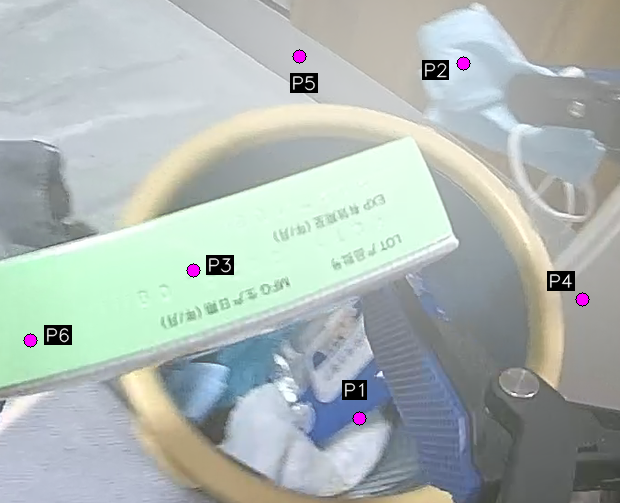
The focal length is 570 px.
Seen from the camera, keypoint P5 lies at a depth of 708mm.
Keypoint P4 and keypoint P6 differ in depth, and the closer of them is keypoint P6.
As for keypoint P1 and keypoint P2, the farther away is keypoint P1.
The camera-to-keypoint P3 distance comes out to 79mm.
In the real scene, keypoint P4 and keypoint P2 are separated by 366mm, point to point.
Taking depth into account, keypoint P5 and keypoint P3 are 678mm apart.
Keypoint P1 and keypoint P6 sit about 419mm from each other.
